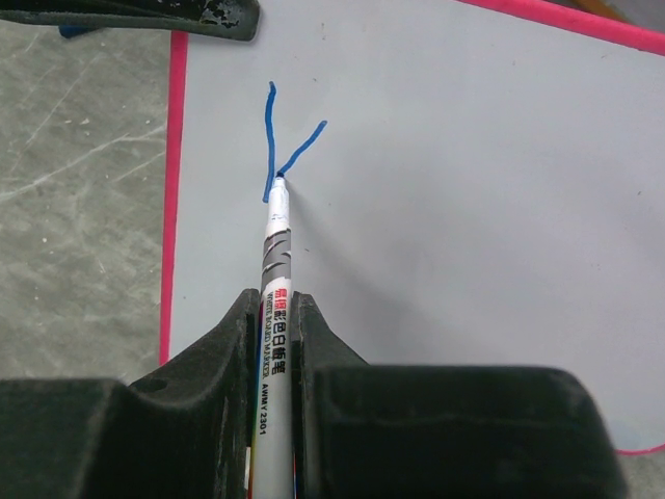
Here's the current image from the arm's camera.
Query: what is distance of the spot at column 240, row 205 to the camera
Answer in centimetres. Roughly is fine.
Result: 20 cm
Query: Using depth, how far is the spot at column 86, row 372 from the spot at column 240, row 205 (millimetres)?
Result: 220 mm
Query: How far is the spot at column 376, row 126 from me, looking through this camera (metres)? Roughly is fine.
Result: 0.18 m
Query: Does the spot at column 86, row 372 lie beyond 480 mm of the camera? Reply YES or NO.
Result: NO
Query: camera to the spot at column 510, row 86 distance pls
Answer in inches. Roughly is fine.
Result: 7 in
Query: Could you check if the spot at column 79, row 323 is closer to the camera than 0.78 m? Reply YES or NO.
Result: YES
